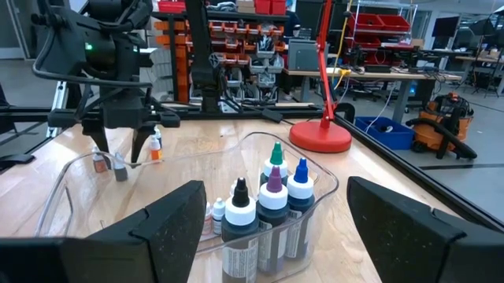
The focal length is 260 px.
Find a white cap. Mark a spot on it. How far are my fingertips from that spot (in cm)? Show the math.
Where the fingertips would meet: at (278, 185), depth ≈ 10.9 cm
White cap: at (240, 215), depth ≈ 22.1 cm
Forward = object depth - fingertip depth = 22.1 - 10.9 = 11.2 cm
Right of the fingertips ≈ -2.2 cm
Down from the fingertips ≈ 4.5 cm
Straight-line distance = √(forward² + right² + down²) = √(11.2² + (-2.2)² + 4.5²) = 12.3 cm
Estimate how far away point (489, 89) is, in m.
5.053
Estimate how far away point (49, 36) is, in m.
0.293
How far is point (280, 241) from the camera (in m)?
0.234
